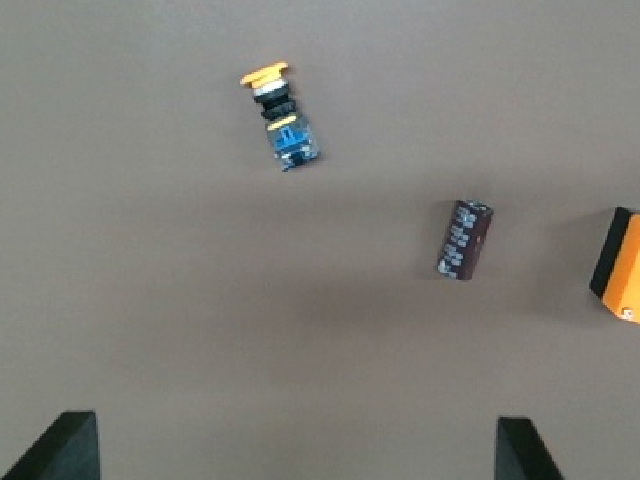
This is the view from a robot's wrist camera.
The spot at 312,11 has a depth from the camera of 0.52 m.
From where the picture was taken, the spot at 528,179 is about 0.55 m away.
The spot at 549,300 lies at roughly 0.58 m from the camera.
Measured point to point, the spot at 549,300 and the spot at 507,200 are 0.10 m apart.
The range from the camera to the spot at 83,93 is 0.55 m.
The estimated depth of the spot at 95,14 from the camera is 0.53 m.
Judging by eye, the spot at 507,200 is 0.56 m from the camera.
From where the picture was taken, the spot at 602,63 is about 0.52 m away.
